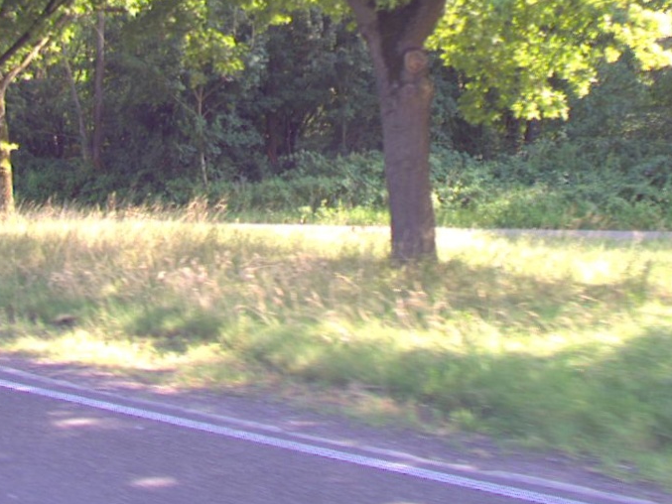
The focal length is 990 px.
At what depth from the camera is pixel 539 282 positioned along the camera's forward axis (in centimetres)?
1277

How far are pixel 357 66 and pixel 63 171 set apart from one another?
40.7 ft

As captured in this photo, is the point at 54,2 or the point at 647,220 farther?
the point at 647,220

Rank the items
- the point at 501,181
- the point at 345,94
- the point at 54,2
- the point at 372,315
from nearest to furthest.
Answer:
the point at 372,315
the point at 54,2
the point at 501,181
the point at 345,94

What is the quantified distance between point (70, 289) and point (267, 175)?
21.5 meters

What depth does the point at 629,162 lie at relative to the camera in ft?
94.7

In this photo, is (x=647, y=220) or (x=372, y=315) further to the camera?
(x=647, y=220)

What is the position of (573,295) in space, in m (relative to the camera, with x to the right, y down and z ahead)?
(2.62, 0.45, 11.86)

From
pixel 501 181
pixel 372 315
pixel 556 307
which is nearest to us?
pixel 372 315

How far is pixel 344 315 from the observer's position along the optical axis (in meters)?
9.63

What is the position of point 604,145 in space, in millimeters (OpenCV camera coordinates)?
(7845, -3148, 31018)

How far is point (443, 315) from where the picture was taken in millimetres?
9414

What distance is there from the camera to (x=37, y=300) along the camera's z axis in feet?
33.4

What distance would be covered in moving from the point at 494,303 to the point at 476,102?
9.13 m

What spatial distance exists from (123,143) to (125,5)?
12301mm

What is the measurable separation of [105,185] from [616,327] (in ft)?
77.7

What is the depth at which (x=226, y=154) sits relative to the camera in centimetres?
3173

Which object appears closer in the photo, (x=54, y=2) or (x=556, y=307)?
(x=556, y=307)

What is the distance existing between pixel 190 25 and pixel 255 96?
15.8 metres

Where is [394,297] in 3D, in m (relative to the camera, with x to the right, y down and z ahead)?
(0.62, 0.48, 11.45)

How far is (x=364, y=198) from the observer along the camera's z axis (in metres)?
27.6

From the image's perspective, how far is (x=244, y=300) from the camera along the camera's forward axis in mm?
10468

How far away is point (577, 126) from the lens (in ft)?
104
